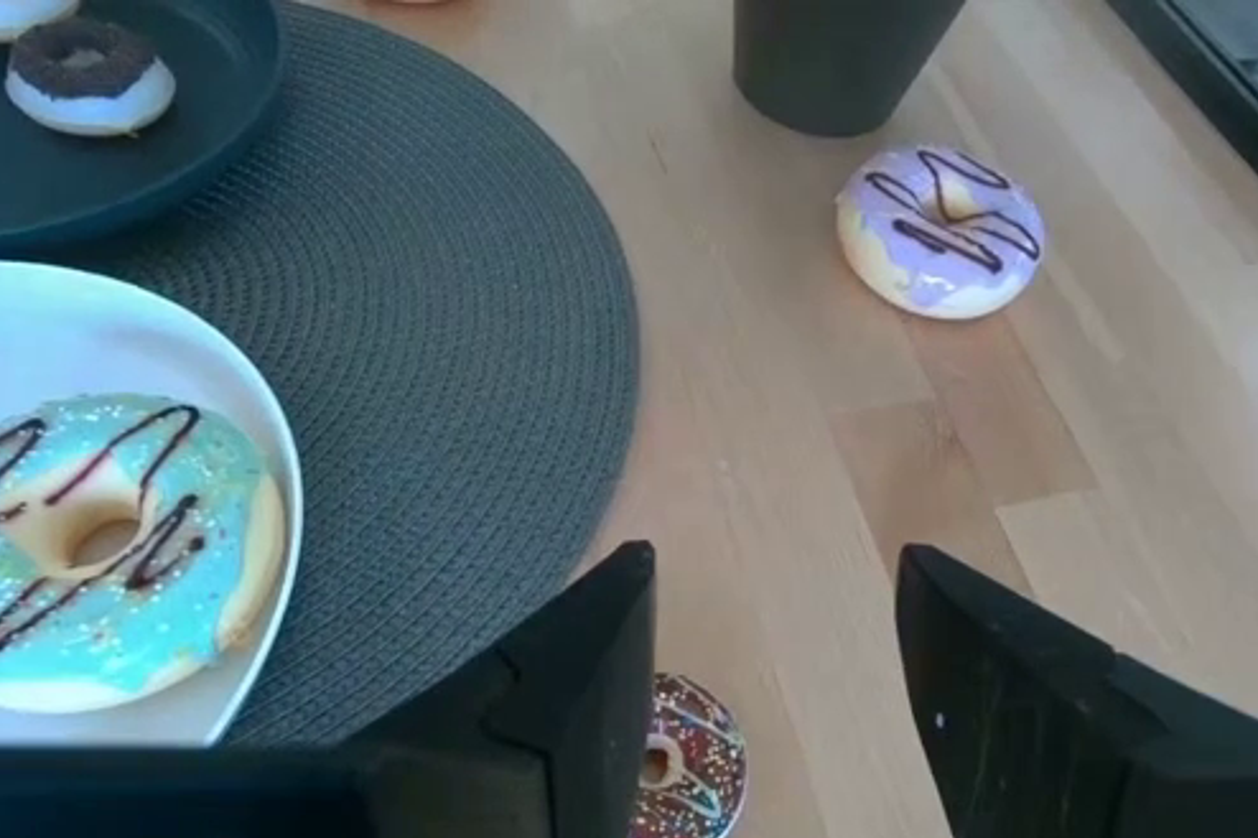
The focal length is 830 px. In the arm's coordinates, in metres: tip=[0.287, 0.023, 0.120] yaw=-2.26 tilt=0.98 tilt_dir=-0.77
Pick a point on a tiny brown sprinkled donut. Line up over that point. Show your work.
Tiny brown sprinkled donut: pixel (688, 760)
Spot straight below the gripper: (686, 807)
Gap right in the image ≈ 0.000 m
Gap up in the image ≈ 0.011 m
Image right, in the arm's axes = (cos(yaw), sin(yaw)) = (cos(-2.26), sin(-2.26)) = (-0.636, -0.772)
Image up, in the arm's axes = (-sin(yaw), cos(yaw)) = (0.772, -0.636)
Move = gap right × image right + gap up × image up = 0.000 × (-0.636, -0.772) + 0.011 × (0.772, -0.636) = (0.008, -0.007) m
Target = tip + move = (0.287, 0.023) + (0.008, -0.007) = (0.295, 0.016) m
Length of the move = √(0.008² + (-0.007)²) = 0.011 m
Lined up already (within 0.02 m)? 0.011 < 0.02, so yes
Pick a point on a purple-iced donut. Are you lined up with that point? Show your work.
Purple-iced donut: pixel (943, 225)
Spot straight below the gripper: (686, 807)
Gap right in the image ≈ 0.094 m
Gap up in the image ≈ 0.213 m
Image right, in the arm's axes = (cos(yaw), sin(yaw)) = (cos(-2.26), sin(-2.26)) = (-0.636, -0.772)
Image up, in the arm's axes = (-sin(yaw), cos(yaw)) = (0.772, -0.636)
Move = gap right × image right + gap up × image up = 0.094 × (-0.636, -0.772) + 0.213 × (0.772, -0.636) = (0.105, -0.208) m
Target = tip + move = (0.287, 0.023) + (0.105, -0.208) = (0.392, -0.185) m
Length of the move = √(0.105² + (-0.208)²) = 0.233 m
Lined up (within 0.02 m)? 0.233 ≥ 0.02, so no
